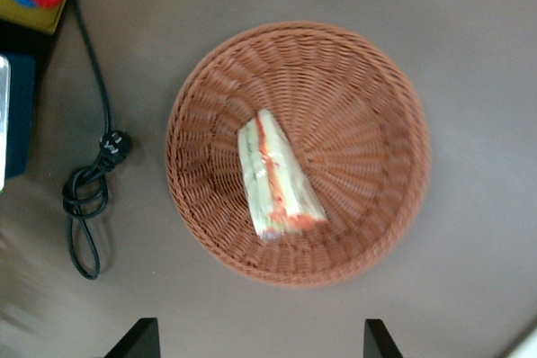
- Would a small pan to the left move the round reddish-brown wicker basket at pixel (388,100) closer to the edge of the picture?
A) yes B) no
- A
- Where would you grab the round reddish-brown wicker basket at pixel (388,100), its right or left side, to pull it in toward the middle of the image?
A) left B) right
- A
